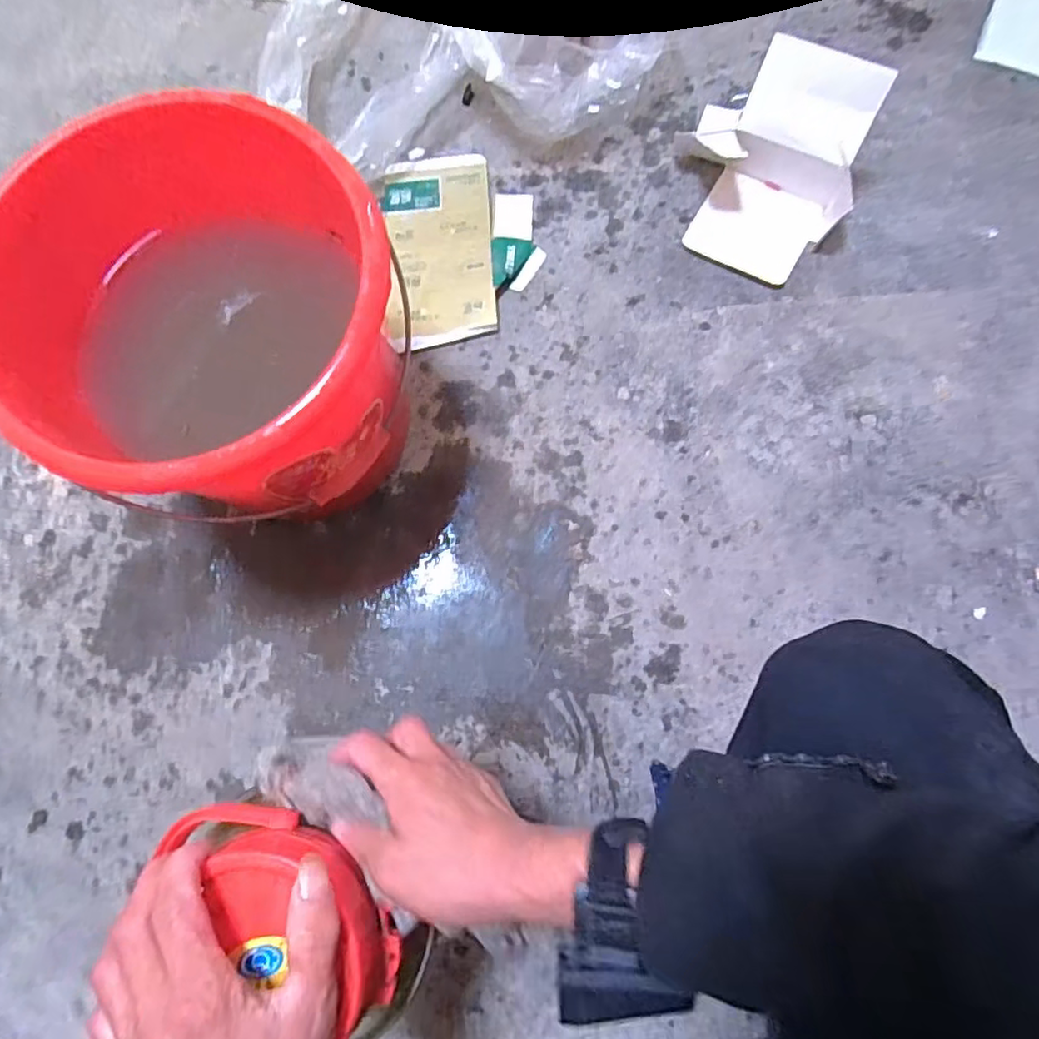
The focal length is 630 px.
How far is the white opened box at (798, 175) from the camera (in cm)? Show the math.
Edges: (808, 42), (732, 270)
Actual size ~ 26.9 cm
Size in pixels = sqrt((808 - 732)**2 + (270 - 42)**2) = 240 px
Depth = focal length * actual size / size in pixels = 630 * 26.9 / 240 = 70.6 cm
